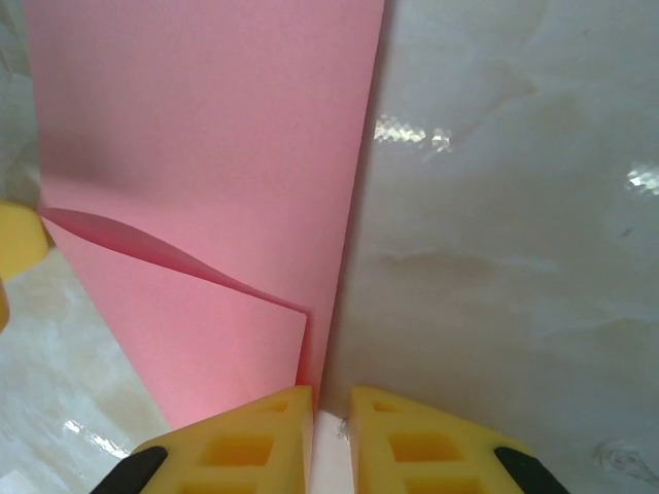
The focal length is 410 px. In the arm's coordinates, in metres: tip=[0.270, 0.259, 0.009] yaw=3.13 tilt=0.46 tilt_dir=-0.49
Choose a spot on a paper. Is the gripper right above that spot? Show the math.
Paper: pixel (200, 122)
Going straight down, the gripper lands at: (332, 404)
Offset right in the picture ≈ -0.028 m
Offset up in the picture ≈ 0.063 m
Picture right, in the arm's axes = (cos(yaw), sin(yaw)) = (cos(3.13), sin(3.13)) = (-1.000, 0.012)
Picture up, in the arm's axes = (-sin(yaw), cos(yaw)) = (-0.012, -1.000)
Move = offset right × picture right + offset up × picture up = -0.028 × (-1.000, 0.012) + 0.063 × (-0.012, -1.000) = (0.027, -0.063) m
New position = tip + move = (0.270, 0.259) + (0.027, -0.063) = (0.297, 0.196) m
Distance to move = √(0.027² + (-0.063)²) = 0.069 m
Lined up (within 0.02 m)? 0.069 ≥ 0.02, so no
